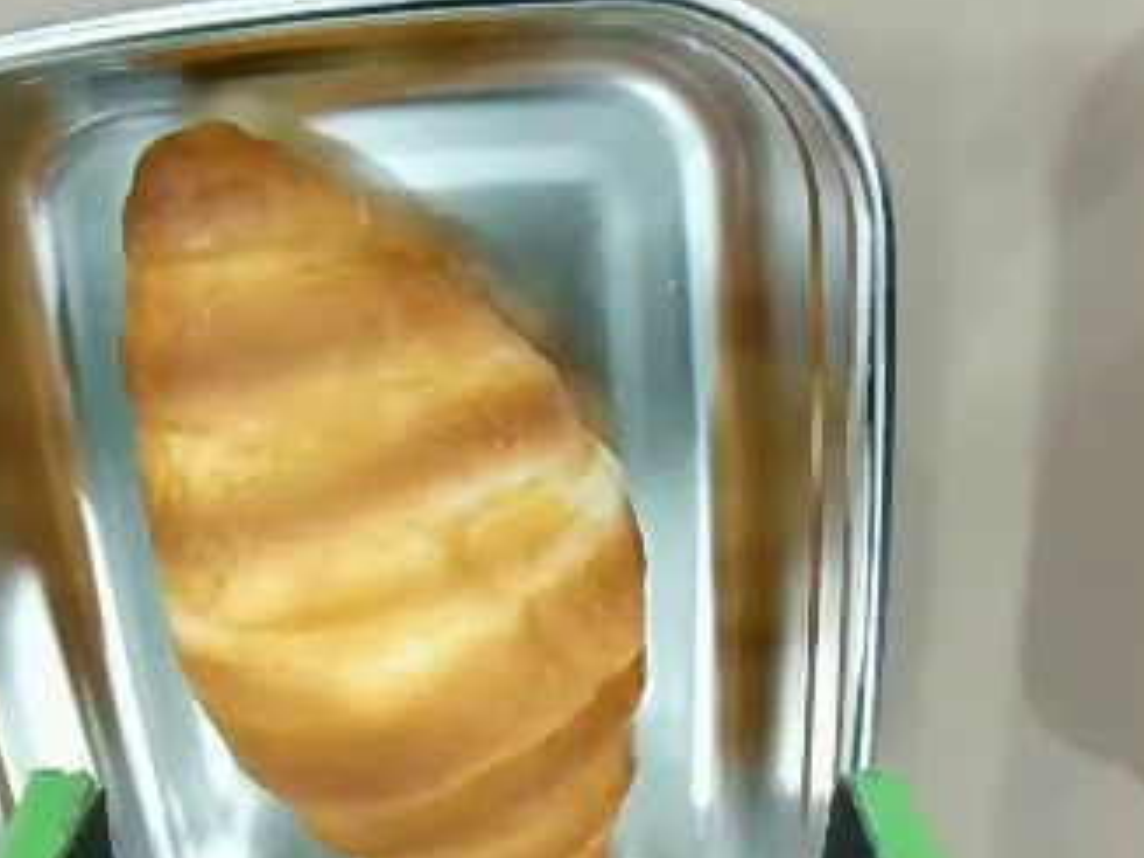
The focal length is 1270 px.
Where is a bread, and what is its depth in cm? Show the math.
Position in the image: (376, 544)
Edges: (163, 589), (632, 509)
Apparent size = sqrt((632 - 163)^2 + (589 - 509)^2) = 476 px
Physical size: about 6.4 cm
Depth = focal length * physical size / apparent size = 1270 * 6.4 / 476 = 17.1 cm
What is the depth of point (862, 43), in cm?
17.6
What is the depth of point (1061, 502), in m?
0.198
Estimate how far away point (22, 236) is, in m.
0.181
